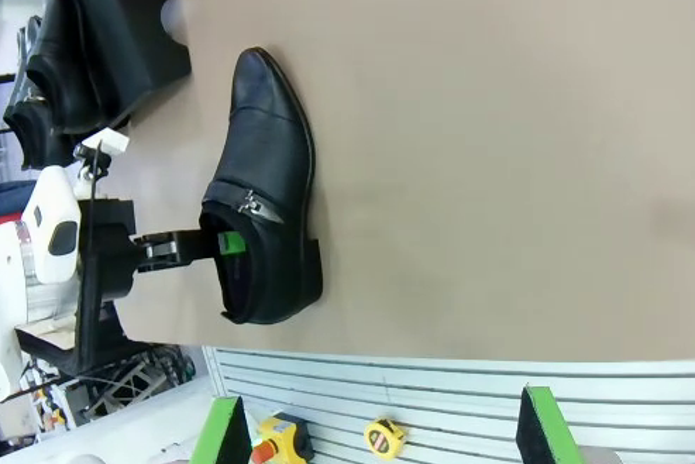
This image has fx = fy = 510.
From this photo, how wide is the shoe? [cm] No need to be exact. I'd estimate 10 cm.
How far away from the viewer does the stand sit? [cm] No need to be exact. I'd estimate 53 cm.
